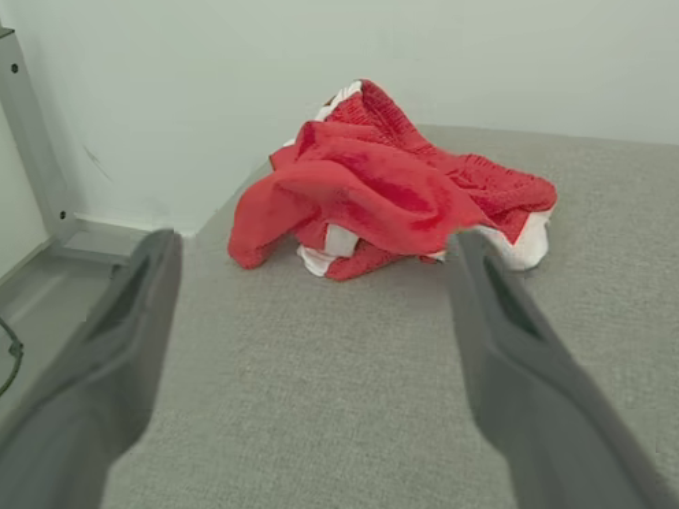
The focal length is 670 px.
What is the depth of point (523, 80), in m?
0.654
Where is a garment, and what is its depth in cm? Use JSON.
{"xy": [389, 189], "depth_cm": 33.9}
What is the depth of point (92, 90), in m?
0.857
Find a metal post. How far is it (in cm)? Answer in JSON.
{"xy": [17, 118], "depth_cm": 84.5}
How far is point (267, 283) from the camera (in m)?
0.387
